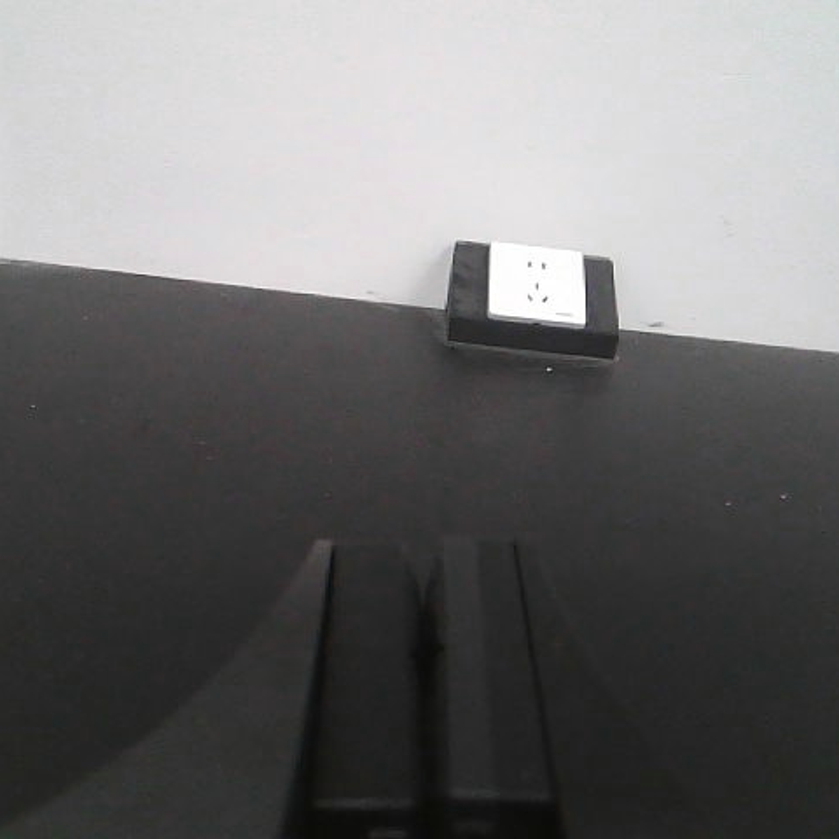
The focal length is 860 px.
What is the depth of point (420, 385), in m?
0.638
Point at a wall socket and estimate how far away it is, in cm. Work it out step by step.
Pixel: (535, 284)
Opposite edges: (488, 279), (585, 290)
Size in pixels = sqrt((585 - 488)**2 + (290 - 279)**2) = 98 px
True size ~ 8.6 cm
Distance from the camera = focal length * true size / size in pixels = 860 * 8.6 / 98 = 75.5 cm
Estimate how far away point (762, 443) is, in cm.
61.7
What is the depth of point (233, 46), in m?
0.727
